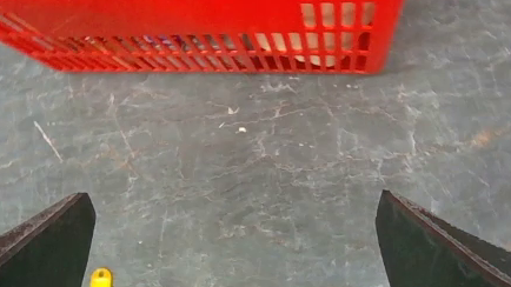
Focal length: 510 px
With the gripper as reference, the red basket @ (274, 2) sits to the right.
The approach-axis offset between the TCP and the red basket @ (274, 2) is 24.0 cm.
